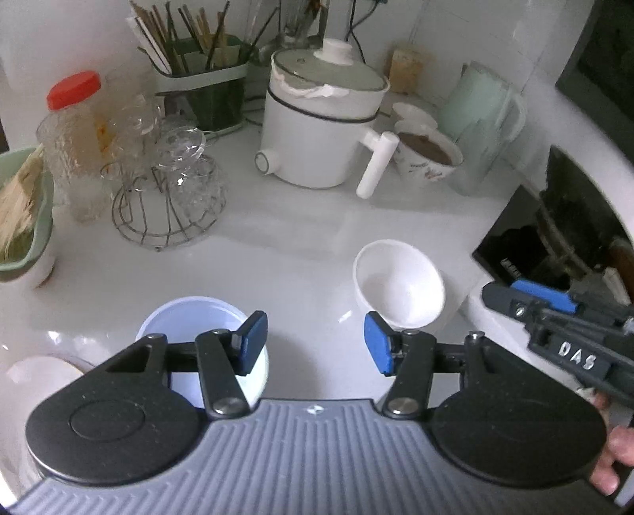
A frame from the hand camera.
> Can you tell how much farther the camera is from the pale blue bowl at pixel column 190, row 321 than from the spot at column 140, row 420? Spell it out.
nine inches
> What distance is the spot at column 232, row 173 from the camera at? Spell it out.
eighteen inches
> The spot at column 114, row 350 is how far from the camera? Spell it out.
ten inches
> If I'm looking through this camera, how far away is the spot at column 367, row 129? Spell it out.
fifteen inches
